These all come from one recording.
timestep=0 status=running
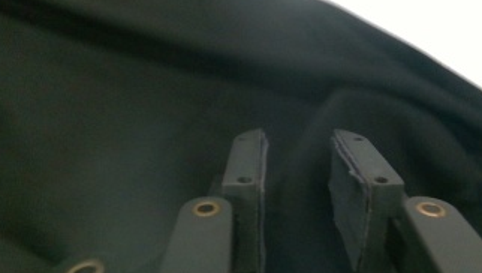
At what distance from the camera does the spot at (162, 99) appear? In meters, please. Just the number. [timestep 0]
0.192

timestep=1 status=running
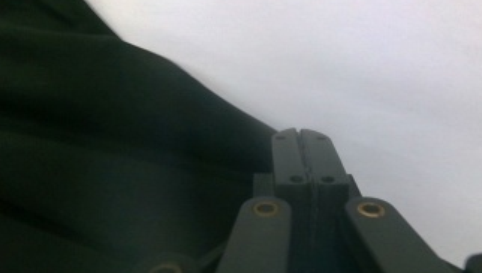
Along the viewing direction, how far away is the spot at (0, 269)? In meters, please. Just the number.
0.106

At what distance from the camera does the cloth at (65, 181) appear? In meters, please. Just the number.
0.132

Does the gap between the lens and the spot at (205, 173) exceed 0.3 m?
nope

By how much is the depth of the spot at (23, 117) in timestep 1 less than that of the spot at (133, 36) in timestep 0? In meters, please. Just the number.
0.035

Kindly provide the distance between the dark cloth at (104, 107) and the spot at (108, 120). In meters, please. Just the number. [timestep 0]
0.009

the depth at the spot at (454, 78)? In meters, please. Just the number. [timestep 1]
0.147

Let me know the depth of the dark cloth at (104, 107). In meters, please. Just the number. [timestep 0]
0.191

